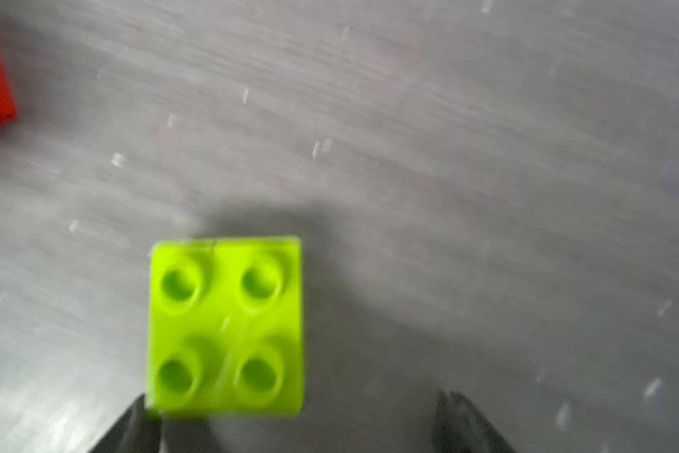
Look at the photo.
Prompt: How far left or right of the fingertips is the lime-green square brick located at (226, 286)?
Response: 1.8 cm to the left.

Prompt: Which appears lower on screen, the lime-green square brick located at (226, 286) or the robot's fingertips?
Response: The robot's fingertips.

